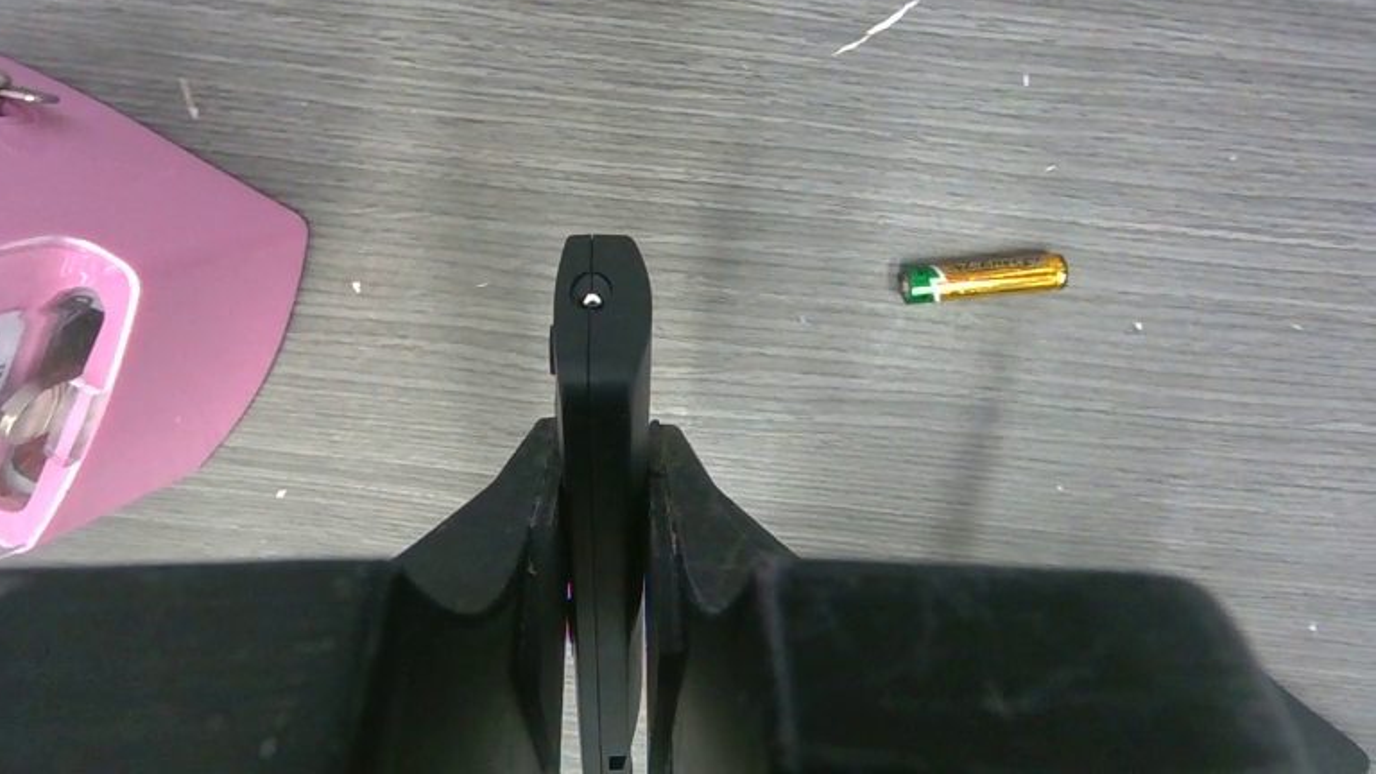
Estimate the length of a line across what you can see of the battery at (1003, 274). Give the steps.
Actual size ≈ 4.5 cm
Opposite edges: (900, 285), (1067, 268)
Apparent size = √((1067 − 900)² + (285 − 268)²) = 168 px
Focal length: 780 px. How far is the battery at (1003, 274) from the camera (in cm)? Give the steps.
Depth = focal length × actual size / apparent size = 780 × 4.5 / 168 = 20.9 cm
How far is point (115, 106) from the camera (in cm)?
21.3
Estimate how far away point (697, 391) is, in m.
0.230
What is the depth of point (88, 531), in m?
0.249
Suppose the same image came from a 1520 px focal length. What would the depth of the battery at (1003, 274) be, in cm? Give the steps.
Depth = focal length × actual size / apparent size = 1520 × 4.5 / 168 = 40.7 cm
